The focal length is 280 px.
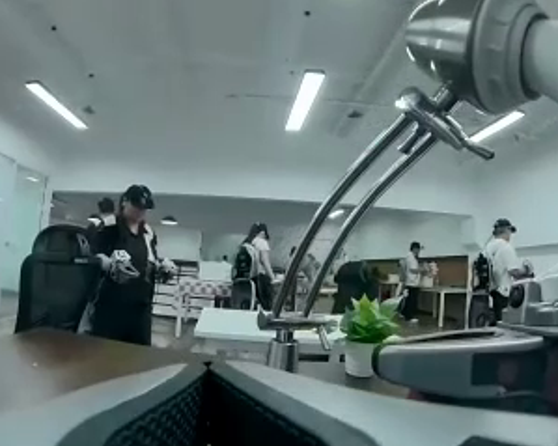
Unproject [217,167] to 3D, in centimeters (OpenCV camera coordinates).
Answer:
(-98.7, -93.6, 453.2)

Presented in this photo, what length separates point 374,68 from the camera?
3.35 metres

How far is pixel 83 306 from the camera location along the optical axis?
1065mm

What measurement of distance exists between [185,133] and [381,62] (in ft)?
10.38

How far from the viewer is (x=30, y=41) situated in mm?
2172

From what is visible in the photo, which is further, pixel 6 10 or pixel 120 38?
pixel 120 38

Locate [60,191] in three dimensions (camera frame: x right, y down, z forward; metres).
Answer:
(-3.772, -0.606, 3.952)

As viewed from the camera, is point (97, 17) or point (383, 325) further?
point (97, 17)

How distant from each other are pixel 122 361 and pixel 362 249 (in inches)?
193.35

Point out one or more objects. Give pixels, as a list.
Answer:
- lamp (493, 51)

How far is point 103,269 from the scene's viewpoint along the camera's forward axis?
45.86 inches

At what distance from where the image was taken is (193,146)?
4.48 metres

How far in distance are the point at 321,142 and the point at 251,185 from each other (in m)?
1.48

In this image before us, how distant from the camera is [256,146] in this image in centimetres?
468.2

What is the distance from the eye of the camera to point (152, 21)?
8.337 ft

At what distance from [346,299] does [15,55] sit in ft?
15.19

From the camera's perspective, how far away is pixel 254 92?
398.3 centimetres

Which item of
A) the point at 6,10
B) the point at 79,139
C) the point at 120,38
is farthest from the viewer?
the point at 79,139
